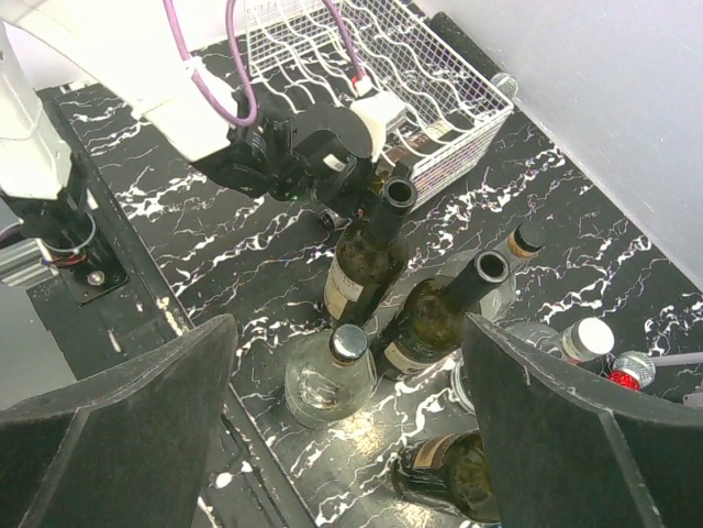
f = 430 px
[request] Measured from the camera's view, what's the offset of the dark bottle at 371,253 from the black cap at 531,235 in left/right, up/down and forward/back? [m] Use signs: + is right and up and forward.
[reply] (-0.143, -0.015, 0.016)
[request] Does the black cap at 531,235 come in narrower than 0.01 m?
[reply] no
